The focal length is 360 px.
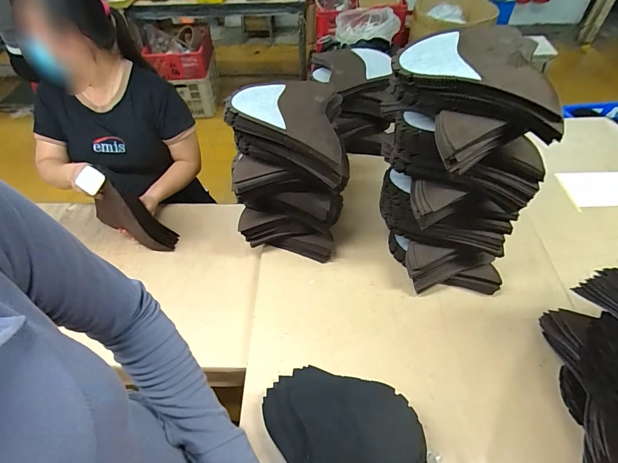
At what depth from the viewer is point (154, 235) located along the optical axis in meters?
0.904

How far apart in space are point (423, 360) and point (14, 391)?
69.9cm

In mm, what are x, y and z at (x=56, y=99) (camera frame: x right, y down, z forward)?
(-672, -349, 962)

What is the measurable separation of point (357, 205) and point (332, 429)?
634mm

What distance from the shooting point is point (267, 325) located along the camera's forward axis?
783 millimetres

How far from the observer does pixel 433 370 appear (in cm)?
71.5

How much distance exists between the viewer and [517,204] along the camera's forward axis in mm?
649

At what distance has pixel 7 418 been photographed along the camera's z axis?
0.181m

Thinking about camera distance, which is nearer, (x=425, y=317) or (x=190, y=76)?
(x=425, y=317)

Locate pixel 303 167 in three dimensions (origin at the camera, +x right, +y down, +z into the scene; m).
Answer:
(-0.011, -0.123, 0.707)

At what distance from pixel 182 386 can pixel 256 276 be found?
490mm

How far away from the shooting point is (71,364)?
0.221 m

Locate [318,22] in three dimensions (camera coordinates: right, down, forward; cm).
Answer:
(5.5, -118.8, 213.8)

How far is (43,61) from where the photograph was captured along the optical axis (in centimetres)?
91.8

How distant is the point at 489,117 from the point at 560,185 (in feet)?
2.199

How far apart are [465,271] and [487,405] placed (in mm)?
280

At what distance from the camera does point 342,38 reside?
6.399 ft

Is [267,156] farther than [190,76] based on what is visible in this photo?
No

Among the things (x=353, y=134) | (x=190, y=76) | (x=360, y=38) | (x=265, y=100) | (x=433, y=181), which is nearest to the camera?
(x=433, y=181)

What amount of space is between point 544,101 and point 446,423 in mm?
554

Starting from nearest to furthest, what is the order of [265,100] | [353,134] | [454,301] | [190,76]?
[265,100], [454,301], [353,134], [190,76]

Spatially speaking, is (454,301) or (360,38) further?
(360,38)

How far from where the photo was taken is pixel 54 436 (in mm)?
195
